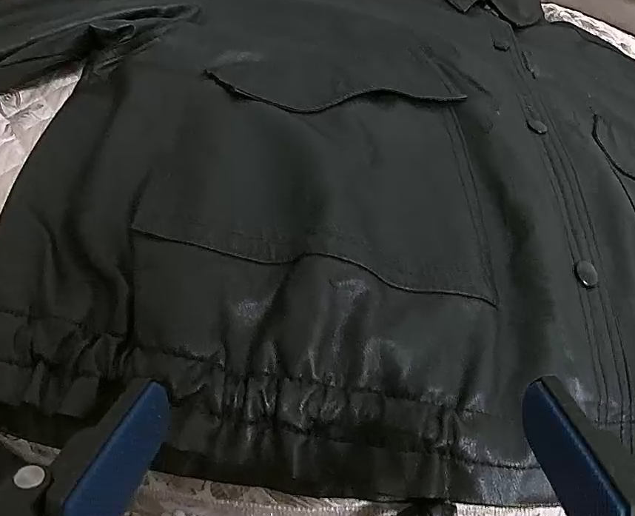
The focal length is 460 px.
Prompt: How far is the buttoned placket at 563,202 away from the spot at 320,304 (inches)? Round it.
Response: They're about 7 in apart.

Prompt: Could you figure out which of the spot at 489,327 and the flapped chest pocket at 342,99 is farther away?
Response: The more distant is the flapped chest pocket at 342,99.

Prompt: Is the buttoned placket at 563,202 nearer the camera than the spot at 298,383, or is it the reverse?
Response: The nearer one is the spot at 298,383.

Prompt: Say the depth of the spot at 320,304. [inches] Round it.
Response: 7 in from the camera.

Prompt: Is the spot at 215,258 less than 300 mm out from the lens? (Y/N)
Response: Y

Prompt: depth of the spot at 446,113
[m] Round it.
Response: 0.28 m from the camera.

